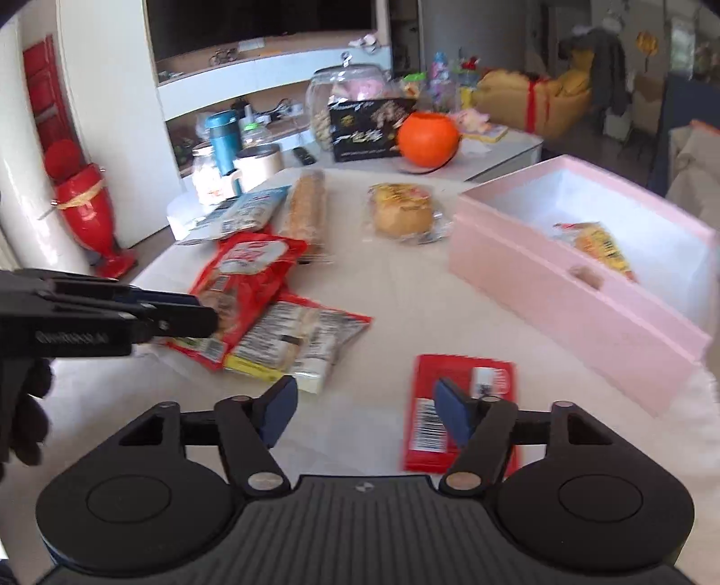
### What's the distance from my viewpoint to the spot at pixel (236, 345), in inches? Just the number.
8.2

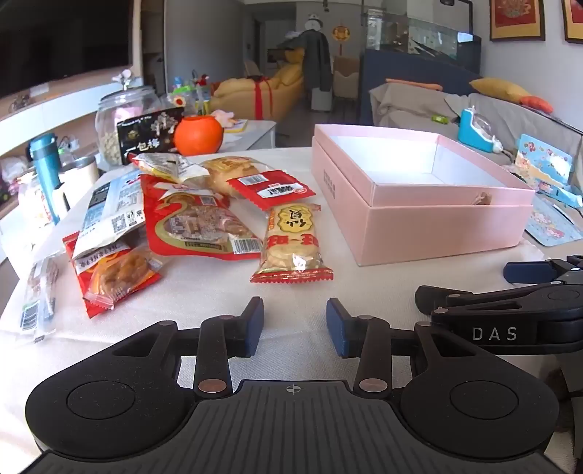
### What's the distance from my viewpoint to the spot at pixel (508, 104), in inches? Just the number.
39.3

